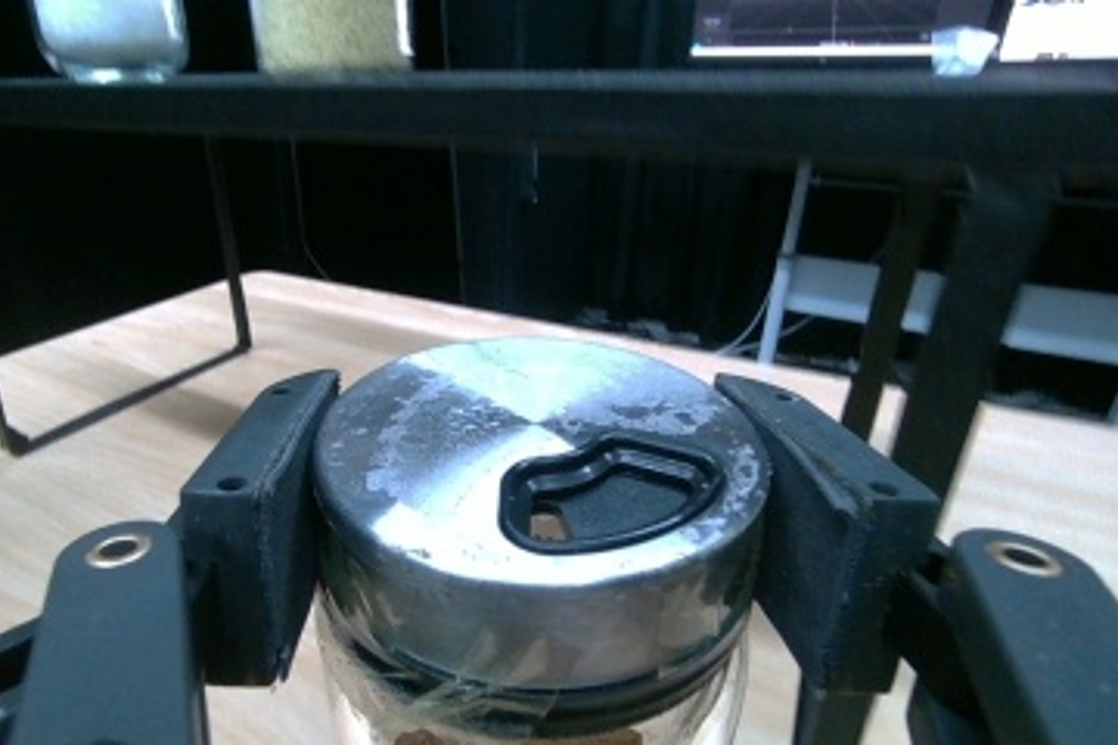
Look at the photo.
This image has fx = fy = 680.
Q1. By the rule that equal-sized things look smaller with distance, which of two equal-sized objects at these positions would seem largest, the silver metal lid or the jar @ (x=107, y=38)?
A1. the silver metal lid

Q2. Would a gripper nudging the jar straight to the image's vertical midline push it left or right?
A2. right

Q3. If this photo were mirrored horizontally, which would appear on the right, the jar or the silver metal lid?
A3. the jar

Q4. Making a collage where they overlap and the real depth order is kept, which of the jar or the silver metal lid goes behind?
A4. the jar

